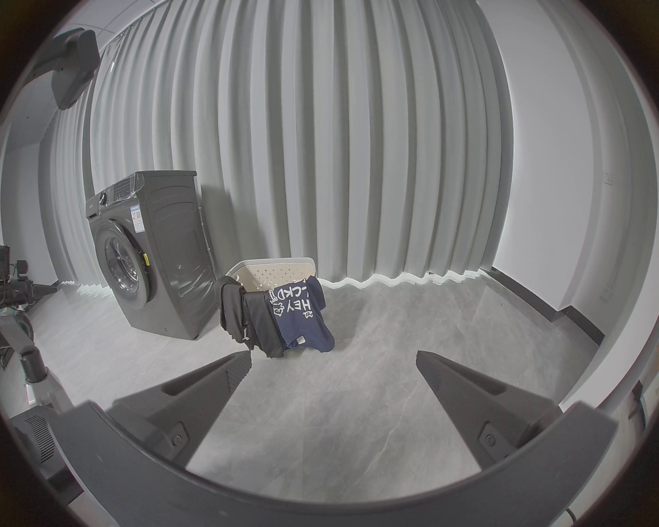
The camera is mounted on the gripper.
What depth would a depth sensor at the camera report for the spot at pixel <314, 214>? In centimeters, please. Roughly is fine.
111cm.

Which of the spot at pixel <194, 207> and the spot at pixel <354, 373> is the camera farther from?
The spot at pixel <194, 207>.

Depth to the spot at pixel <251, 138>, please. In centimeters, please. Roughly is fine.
91cm.

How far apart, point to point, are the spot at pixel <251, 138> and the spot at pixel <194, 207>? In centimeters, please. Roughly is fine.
54cm.

